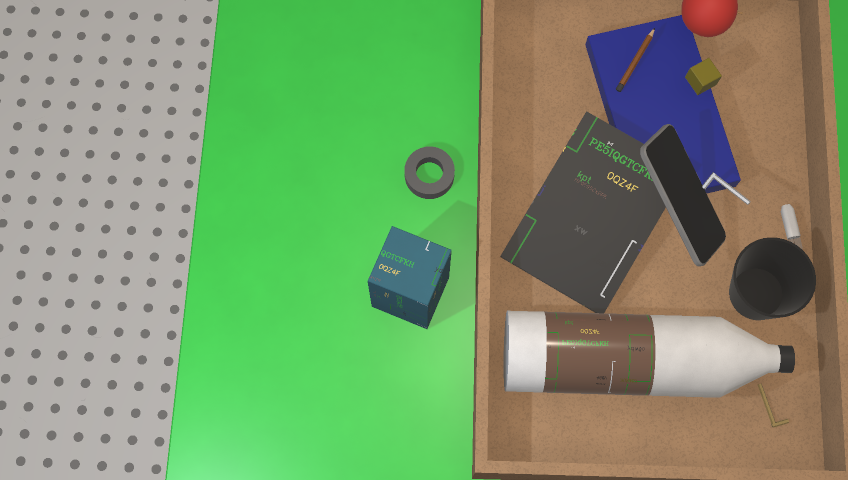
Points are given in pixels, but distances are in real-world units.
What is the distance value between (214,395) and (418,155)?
0.360 metres

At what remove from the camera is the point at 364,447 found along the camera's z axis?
140.2 cm

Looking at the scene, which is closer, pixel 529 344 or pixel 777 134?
pixel 529 344

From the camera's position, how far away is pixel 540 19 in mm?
1539

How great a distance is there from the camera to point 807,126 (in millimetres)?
1494

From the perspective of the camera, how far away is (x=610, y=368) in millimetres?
1341

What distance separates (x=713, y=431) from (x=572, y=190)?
0.311m

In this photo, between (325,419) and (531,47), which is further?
(531,47)

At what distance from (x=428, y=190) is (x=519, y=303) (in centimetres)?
16.7

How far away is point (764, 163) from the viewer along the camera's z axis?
4.888ft

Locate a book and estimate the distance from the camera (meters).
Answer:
(589, 216), 1.437 meters

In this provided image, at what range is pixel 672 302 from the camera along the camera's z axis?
1444 millimetres

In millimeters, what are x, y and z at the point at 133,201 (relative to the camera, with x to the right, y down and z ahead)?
(-503, -67, 2192)

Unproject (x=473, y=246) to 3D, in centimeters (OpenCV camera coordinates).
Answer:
(5.7, 0.8, 146.5)

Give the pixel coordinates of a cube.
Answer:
(703, 76)

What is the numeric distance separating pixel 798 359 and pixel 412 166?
489mm

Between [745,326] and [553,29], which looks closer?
[745,326]

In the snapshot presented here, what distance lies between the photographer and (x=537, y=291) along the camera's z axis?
144.7 cm

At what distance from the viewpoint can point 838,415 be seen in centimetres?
135.2
